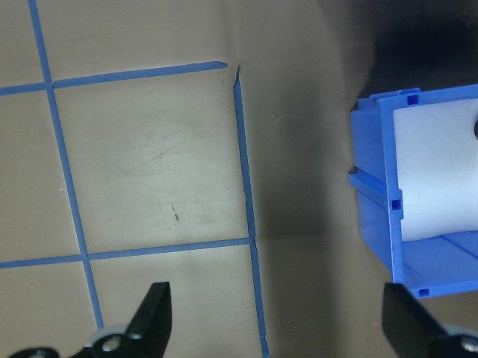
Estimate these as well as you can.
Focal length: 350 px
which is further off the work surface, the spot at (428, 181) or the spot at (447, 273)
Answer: The spot at (447, 273).
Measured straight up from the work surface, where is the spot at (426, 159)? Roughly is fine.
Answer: 2 cm.
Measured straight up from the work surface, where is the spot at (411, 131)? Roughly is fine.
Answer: 2 cm.
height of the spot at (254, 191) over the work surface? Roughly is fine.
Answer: 0 cm.
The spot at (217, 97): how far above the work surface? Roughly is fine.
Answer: 0 cm.
